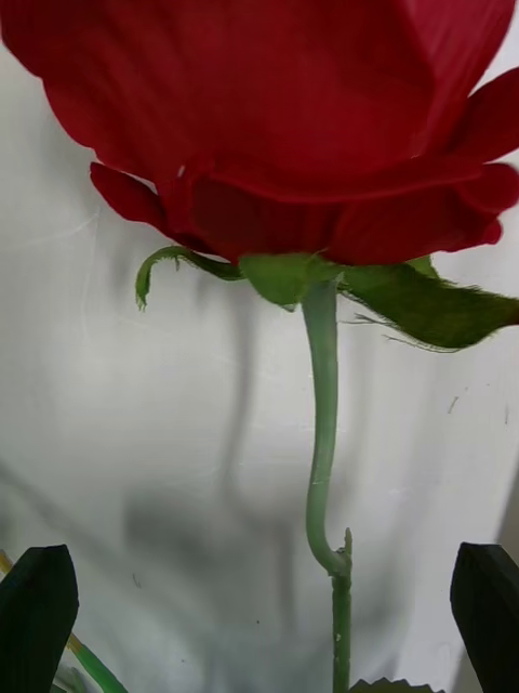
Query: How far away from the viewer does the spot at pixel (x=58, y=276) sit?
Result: about 10.8 centimeters
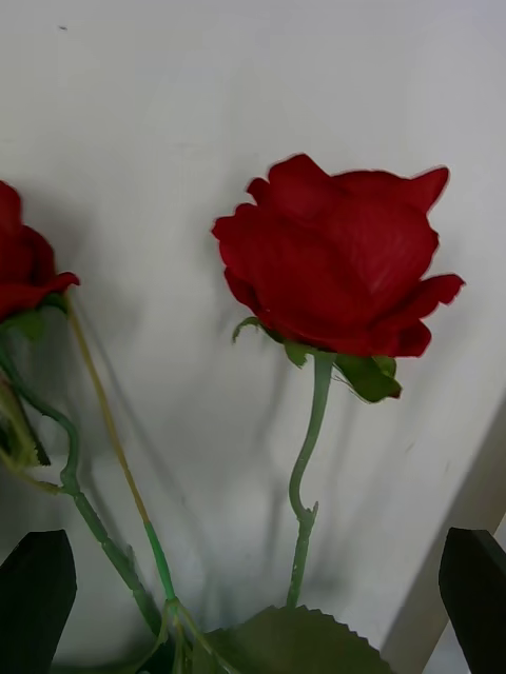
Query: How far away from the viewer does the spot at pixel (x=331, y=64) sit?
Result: about 17.2 centimeters
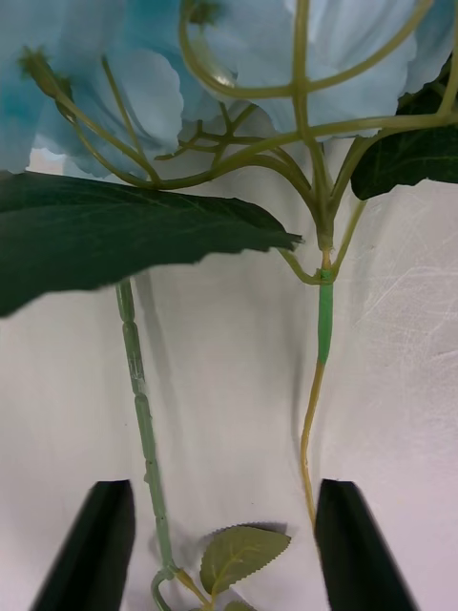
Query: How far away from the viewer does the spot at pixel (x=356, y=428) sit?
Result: about 14.9 centimeters
